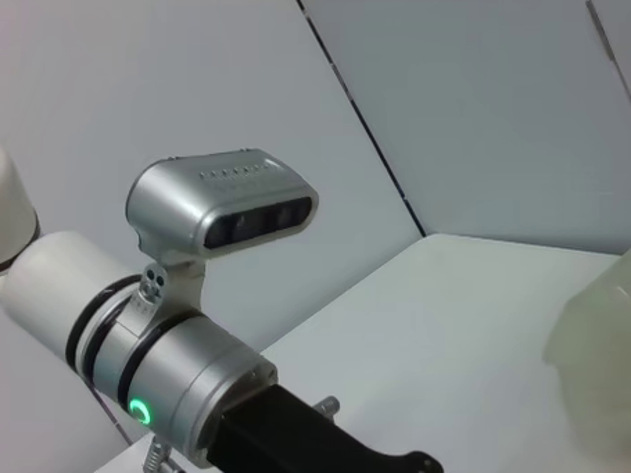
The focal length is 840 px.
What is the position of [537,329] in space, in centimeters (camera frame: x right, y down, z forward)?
(17.6, 7.4, 65.8)

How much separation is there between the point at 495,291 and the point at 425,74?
22.3cm

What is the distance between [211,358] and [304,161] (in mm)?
566

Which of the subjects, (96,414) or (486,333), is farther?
(96,414)

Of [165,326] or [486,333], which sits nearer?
[165,326]

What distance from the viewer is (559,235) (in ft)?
2.535

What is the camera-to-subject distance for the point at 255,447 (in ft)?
1.217

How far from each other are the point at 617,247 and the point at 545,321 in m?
0.108

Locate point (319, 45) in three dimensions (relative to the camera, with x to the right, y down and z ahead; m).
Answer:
(0.005, -0.215, 0.943)

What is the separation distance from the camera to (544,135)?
708 millimetres

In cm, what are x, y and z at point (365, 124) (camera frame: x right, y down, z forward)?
(5.8, -13.1, 97.2)

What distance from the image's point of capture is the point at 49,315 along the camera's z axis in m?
0.427

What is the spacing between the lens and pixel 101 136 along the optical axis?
2.833 ft

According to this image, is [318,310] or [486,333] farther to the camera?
[318,310]

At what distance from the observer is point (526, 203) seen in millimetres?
788

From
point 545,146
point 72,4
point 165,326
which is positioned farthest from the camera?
point 72,4

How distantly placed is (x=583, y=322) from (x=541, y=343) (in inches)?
4.51

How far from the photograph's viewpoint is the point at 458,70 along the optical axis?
758mm

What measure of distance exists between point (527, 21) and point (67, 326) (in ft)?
1.378

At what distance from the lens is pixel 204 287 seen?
0.918 meters

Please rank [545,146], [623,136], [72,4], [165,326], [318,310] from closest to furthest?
[165,326], [623,136], [545,146], [72,4], [318,310]

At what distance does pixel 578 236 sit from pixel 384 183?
0.291 metres

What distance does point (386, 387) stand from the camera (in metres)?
0.700
